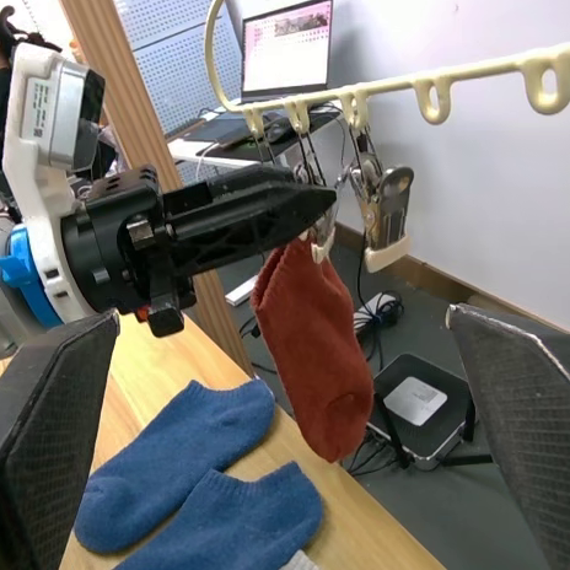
(1) How long is the blue sock at <209, 428>, measured along its longest visible side? Use inches.
Solution: 7.4
(2) What's the z-distance of the blue sock at <209, 428> from the camera? Use inches.
Solution: 16.6
(3) Roughly how far is the rust red sock at <307, 331> from the blue sock at <209, 428> in the actual scene? Use inches.
Solution: 6.8
